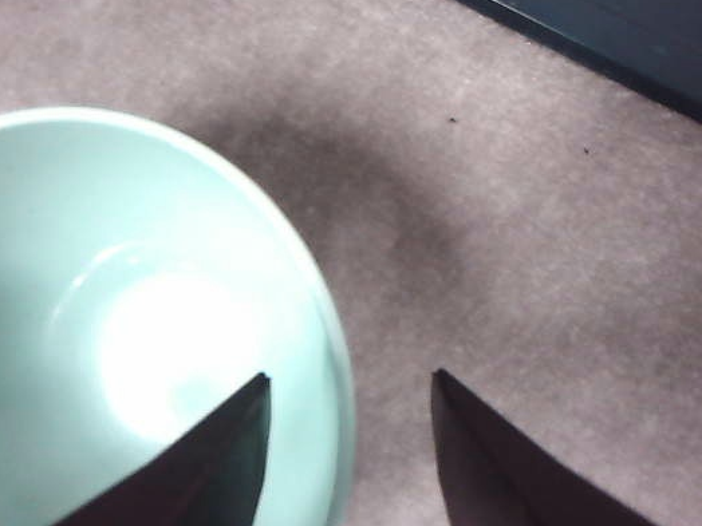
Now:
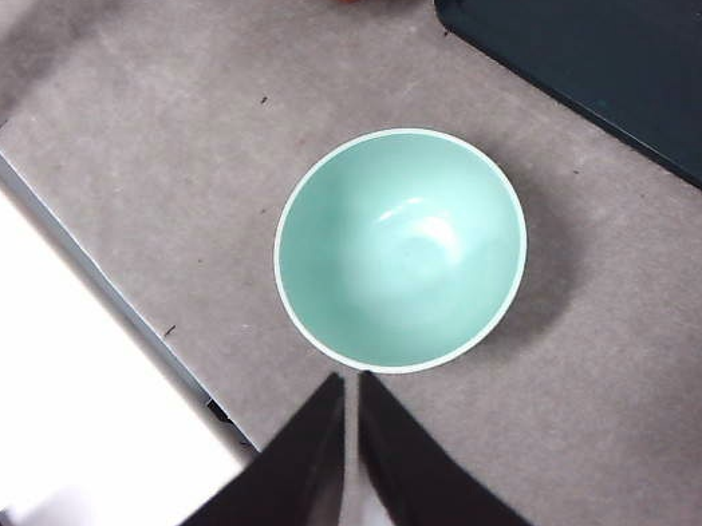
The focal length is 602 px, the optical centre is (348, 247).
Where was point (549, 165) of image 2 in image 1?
[400, 111]
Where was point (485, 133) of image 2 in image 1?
[268, 60]
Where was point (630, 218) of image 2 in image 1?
[569, 203]
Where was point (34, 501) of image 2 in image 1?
out of view
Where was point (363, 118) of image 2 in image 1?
[30, 62]
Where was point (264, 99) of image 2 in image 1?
out of view
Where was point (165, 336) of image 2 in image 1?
out of view
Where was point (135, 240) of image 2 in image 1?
out of view
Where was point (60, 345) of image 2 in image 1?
out of view
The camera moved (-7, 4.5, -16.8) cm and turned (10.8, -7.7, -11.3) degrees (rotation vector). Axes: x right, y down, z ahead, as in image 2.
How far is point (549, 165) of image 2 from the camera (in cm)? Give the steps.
Same point in image 1: (400, 111)
Lens distortion: small
Without the rotation = (400, 111) rotated by (-10.8, 7.7, 11.3) degrees = (495, 245)
Parallax in y = 245 - 165 = 80 px
Pixels from centre = 245 - 247 = -2 px
Depth = (focal length * move down - pixels from centre * move ahead) / parallax = (602 * 4.5 - (-2) * (-16.8)) / 80 = (2709 - 33.6) / 80 = 2675.4 / 80 = 33.4 cm
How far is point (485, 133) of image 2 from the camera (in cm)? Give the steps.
Same point in image 1: (268, 60)
Lens distortion: small
Without the rotation = (268, 60) rotated by (-10.8, 7.7, 11.3) degrees = (376, 175)
Parallax in x = 376 - 485 = -109 px
Pixels from centre = 376 - 348 = 28 px
Depth = (focal length * move right - pixels from centre * move ahead) / parallax = (602 * (-7) - 28 * (-16.8)) / (-109) = (-4214 - (-470.4)) / (-109) = -3743.6 / (-109) = 34.3 cm
